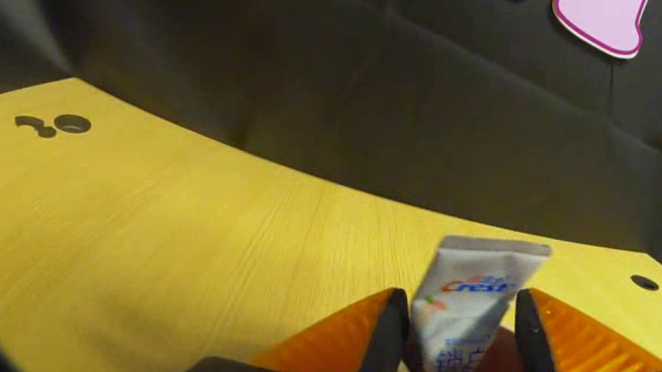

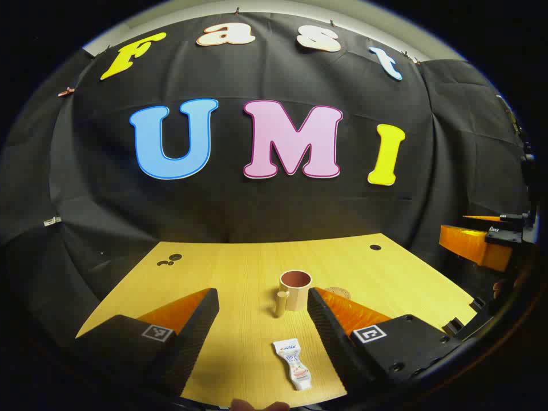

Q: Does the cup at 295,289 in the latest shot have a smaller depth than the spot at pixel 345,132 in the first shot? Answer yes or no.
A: yes
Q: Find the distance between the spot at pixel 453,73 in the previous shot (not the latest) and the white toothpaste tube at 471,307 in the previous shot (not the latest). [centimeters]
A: 34.5 cm
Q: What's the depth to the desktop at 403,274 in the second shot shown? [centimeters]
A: 49.1 cm
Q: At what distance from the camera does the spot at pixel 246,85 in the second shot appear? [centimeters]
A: 48.9 cm
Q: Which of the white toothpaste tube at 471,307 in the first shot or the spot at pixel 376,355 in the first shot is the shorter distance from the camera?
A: the spot at pixel 376,355 in the first shot
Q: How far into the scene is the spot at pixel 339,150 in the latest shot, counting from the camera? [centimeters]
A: 63.0 cm
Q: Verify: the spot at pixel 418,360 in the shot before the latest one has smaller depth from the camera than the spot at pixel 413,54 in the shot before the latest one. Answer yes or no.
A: yes
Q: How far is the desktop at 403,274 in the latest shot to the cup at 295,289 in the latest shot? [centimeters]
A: 43.8 cm
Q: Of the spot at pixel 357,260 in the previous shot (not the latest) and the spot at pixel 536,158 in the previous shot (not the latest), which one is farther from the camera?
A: the spot at pixel 536,158 in the previous shot (not the latest)
